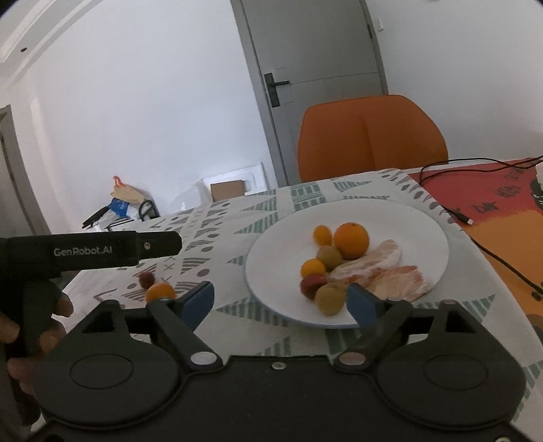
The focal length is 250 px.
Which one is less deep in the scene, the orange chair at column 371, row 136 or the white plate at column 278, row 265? The white plate
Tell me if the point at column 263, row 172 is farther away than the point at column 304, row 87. Yes
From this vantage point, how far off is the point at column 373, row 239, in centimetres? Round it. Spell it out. Twenty-eight centimetres
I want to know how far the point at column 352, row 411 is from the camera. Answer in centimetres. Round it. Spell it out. Four centimetres
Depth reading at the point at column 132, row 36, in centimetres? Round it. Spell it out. One hundred twenty-six centimetres
